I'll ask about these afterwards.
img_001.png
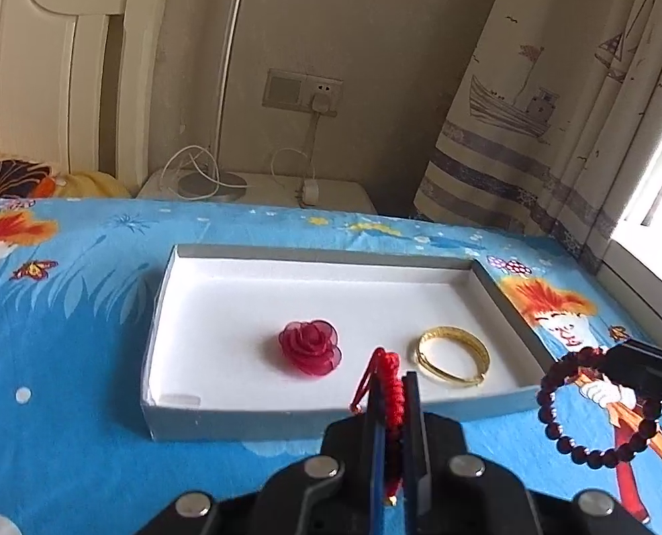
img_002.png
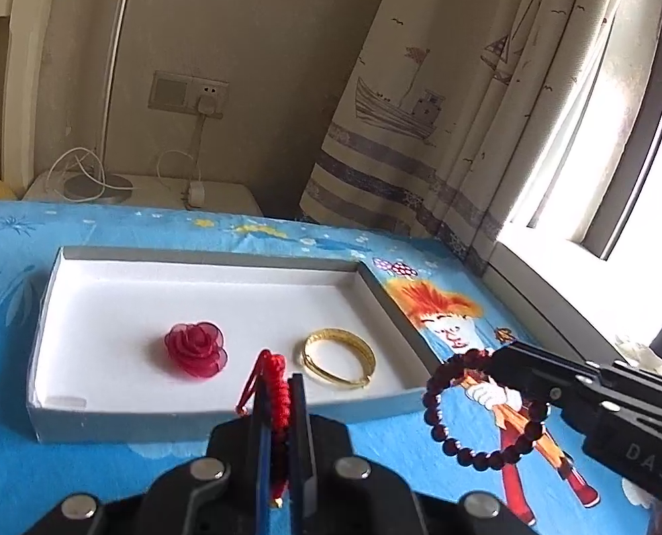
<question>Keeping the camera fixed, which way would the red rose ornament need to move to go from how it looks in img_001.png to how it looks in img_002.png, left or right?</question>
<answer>left</answer>
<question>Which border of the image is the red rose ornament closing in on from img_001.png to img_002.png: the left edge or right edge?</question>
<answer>left edge</answer>
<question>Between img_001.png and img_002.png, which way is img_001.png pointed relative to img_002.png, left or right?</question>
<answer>left</answer>
